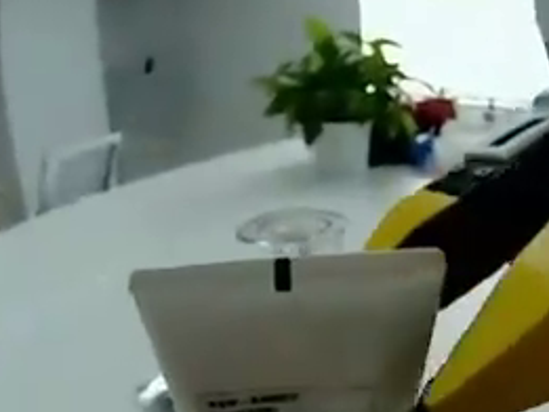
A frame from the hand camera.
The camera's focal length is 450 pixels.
Question: Identify whichever of the surface at [167, 34] and the surface at [215, 335] lies farther from the camera.
Answer: surface at [167, 34]

Question: Identify whichever of the surface at [299, 392] and the surface at [129, 7] lies farther from the camera.
Answer: surface at [129, 7]

Question: Identify whichever of the surface at [547, 83] and the surface at [358, 402] lies farther from the camera.
Answer: surface at [547, 83]

Question: The surface at [499, 328] — depth? I need it in centimetres. Roughly is fine. Digits only.
Answer: 6

Question: dist the surface at [167, 34] to the surface at [499, 328]? I need it in centimetres. Roughly is fine. Digits only.
Answer: 315

